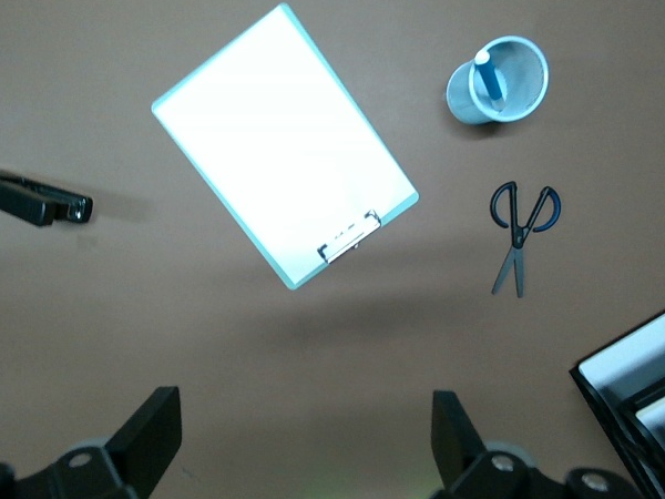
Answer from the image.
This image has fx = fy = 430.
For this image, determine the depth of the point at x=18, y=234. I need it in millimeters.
Roughly 590 mm from the viewpoint.
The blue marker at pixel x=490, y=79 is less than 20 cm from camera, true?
Nope.
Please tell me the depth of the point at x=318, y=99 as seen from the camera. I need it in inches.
Somewhere near 22.1 in.
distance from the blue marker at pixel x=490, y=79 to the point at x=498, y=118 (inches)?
That's roughly 1.9 in.
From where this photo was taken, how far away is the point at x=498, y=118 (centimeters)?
47.4 cm.
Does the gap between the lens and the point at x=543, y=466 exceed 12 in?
Yep.
